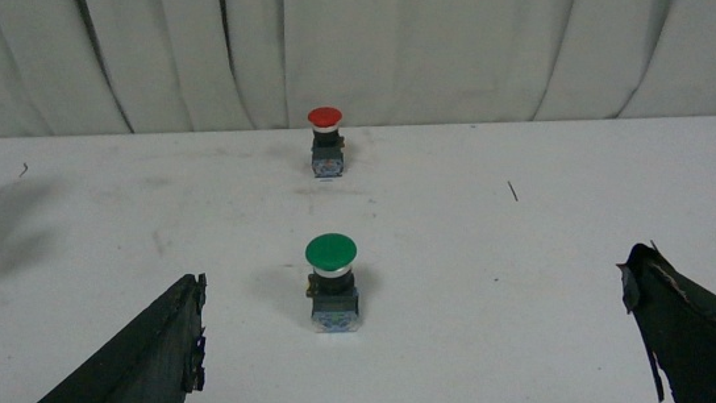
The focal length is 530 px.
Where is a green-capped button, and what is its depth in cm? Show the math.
Position in the image: (331, 252)
Edges: (306, 252), (356, 252)
Apparent span = 356 - 306 = 50 px
Real span: about 3.7 cm
Depth = focal length * real span / apparent span = 530 * 3.7 / 50 = 39.2 cm
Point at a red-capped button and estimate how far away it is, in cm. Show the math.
Position in the image: (324, 116)
Edges: (308, 117), (341, 117)
Apparent span = 341 - 308 = 33 px
Real span: about 3.6 cm
Depth = focal length * real span / apparent span = 530 * 3.6 / 33 = 57.8 cm
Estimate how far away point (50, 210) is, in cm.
57.3
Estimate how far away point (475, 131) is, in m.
0.70
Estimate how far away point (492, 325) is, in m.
0.42
